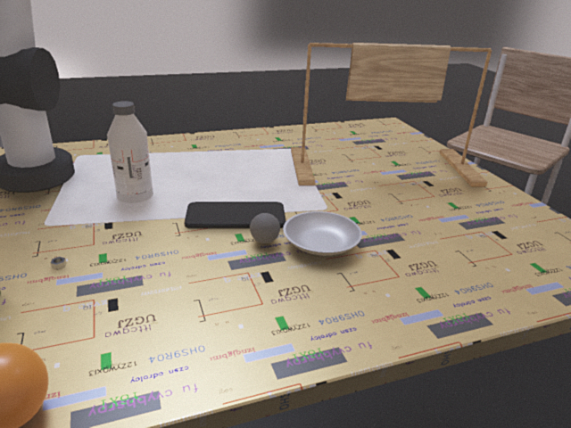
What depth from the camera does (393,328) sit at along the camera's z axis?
0.522m

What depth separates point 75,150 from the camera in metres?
0.930

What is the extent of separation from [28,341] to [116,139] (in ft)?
1.062

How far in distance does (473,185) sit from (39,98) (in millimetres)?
743

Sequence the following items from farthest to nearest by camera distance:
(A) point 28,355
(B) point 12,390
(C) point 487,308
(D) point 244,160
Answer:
(D) point 244,160 > (C) point 487,308 > (A) point 28,355 > (B) point 12,390

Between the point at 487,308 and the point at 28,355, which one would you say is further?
the point at 487,308

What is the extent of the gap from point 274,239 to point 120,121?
0.291 meters

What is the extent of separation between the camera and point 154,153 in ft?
3.048

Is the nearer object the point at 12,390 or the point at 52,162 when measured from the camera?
the point at 12,390

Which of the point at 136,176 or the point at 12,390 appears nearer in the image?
the point at 12,390

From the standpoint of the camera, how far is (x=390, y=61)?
80.4 centimetres

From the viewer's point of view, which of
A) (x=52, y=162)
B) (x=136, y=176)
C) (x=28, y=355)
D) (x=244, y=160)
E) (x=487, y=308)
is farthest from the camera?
(x=244, y=160)

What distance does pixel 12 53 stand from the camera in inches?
27.27

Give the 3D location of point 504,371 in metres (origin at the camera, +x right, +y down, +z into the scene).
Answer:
(0.743, 0.534, 1.583)

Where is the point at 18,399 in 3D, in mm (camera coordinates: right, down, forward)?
(-211, 146, 368)

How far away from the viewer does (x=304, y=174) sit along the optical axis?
844mm

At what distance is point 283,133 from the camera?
1.067 metres

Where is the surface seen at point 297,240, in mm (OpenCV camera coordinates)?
(17, 37, 663)

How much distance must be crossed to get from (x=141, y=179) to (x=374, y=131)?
1.930 ft

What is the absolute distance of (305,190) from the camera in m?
0.814

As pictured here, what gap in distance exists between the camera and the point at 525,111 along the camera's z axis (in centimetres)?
228.5

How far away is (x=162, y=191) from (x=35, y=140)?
0.709 ft

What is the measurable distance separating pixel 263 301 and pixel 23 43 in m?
0.536
